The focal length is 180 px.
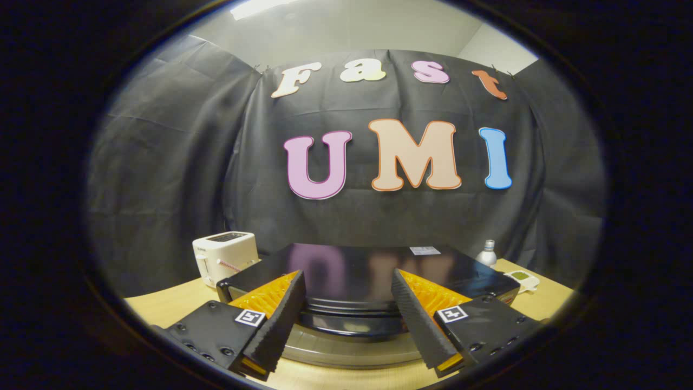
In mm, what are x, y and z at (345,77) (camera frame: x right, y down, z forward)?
(-29, -712, 670)

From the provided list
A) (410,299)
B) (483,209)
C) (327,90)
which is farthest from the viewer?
(327,90)

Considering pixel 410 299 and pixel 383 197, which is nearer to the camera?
pixel 410 299

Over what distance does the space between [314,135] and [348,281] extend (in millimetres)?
675

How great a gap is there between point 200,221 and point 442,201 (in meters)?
1.048

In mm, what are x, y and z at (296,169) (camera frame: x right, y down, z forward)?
(-229, -156, 709)

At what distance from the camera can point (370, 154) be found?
2.079ft

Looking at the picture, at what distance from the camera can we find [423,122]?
59.5 cm

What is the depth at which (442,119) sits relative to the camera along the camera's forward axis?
0.580 meters

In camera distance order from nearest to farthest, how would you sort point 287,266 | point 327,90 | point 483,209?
1. point 287,266
2. point 483,209
3. point 327,90

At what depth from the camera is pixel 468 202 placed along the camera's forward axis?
22.74 inches

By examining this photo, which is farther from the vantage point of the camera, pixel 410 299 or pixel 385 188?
pixel 385 188

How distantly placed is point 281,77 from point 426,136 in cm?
92.5

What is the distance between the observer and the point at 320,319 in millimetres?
124

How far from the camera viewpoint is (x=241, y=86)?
686 mm

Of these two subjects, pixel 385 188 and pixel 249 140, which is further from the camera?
pixel 249 140

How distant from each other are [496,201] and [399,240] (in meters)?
0.462

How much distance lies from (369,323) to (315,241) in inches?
23.99

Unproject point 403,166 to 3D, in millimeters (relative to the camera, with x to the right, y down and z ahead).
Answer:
(189, -148, 611)

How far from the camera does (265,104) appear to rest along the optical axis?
2.488ft

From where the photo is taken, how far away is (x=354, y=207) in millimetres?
657

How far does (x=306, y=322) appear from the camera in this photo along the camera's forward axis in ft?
0.394

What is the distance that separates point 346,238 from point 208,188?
70.6 centimetres
